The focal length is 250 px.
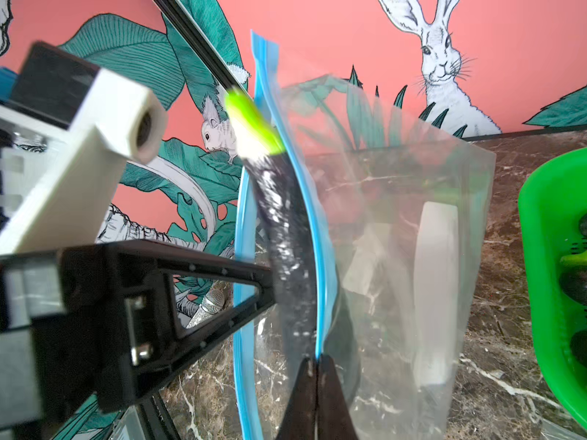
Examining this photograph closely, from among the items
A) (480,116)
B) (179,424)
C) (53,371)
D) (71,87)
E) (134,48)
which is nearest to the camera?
(53,371)

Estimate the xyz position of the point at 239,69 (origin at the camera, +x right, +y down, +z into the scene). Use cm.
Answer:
(-14.5, -38.5, 69.9)

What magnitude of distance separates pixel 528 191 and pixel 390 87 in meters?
0.339

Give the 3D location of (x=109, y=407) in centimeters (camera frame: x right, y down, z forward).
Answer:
(-6.8, 6.5, 9.6)

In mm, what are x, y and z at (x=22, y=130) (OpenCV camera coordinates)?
(-97, -30, 98)

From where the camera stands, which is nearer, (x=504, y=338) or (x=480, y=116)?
(x=504, y=338)

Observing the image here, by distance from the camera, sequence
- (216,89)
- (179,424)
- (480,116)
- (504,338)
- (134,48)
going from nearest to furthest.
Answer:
(504,338) < (480,116) < (179,424) < (134,48) < (216,89)

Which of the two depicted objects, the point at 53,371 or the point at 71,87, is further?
the point at 71,87

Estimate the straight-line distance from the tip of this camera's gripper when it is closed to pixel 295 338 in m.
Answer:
0.015

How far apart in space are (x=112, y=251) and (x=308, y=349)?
8.5 centimetres

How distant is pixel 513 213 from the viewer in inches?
13.35

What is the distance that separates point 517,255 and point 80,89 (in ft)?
1.463

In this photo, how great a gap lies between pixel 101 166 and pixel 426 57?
0.508 metres

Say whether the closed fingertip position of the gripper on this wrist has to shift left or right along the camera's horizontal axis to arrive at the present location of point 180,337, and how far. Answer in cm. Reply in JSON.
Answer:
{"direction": "left", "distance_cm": 6.1}

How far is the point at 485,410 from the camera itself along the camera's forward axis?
25.1 cm

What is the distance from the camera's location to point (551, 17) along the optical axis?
1.003ft

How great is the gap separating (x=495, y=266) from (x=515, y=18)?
325 mm

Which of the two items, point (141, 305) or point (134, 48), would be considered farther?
point (134, 48)

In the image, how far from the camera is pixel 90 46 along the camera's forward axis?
55.9 centimetres

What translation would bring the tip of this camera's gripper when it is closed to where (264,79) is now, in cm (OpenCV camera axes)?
(-2.0, -10.7, 1.0)

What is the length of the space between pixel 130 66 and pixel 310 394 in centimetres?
75.0

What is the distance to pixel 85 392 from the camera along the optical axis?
0.092 metres

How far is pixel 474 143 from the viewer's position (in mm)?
444

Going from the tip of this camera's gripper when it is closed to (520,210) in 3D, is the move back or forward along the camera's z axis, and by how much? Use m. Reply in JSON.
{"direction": "forward", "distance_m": 0.157}

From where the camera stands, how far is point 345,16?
45.0cm

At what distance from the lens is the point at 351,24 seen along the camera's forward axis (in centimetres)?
45.4

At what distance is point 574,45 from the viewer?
1.020 ft
